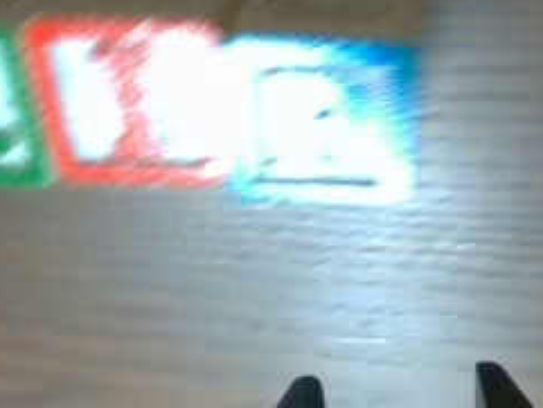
(1) is the red-framed cube near [131, 75] over 1 cm wide
Solution: Yes.
(2) Work out how far the red-framed cube near [131, 75] is from the camera's viewpoint. Roughly is fine.
Solution: 11 cm.
